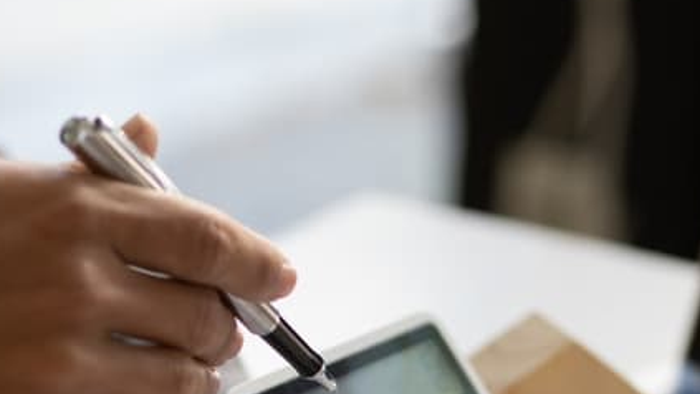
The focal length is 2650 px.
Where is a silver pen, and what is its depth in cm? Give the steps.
Location: (148, 174)
Endpoints: (78, 115), (330, 389)
Apparent size = sqrt((330 - 78)**2 + (389 - 115)**2) = 372 px
True size ~ 10.8 cm
Depth = focal length * true size / apparent size = 2650 * 10.8 / 372 = 76.9 cm
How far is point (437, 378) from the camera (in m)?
0.854
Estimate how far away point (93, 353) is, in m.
0.764
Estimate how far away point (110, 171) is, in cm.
77.0
